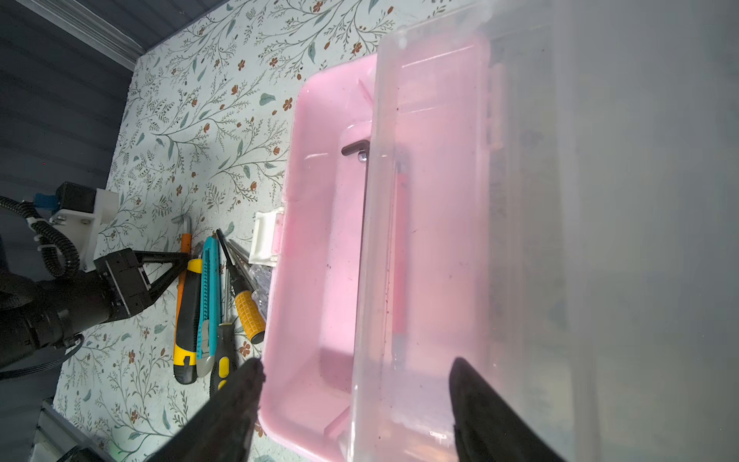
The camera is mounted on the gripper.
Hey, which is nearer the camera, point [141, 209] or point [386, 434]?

point [386, 434]

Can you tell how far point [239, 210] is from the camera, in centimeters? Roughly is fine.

35 centimetres

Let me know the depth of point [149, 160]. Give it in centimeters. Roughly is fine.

49 centimetres

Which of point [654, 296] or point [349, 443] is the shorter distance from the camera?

point [349, 443]

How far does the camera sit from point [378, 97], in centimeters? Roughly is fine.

16 centimetres

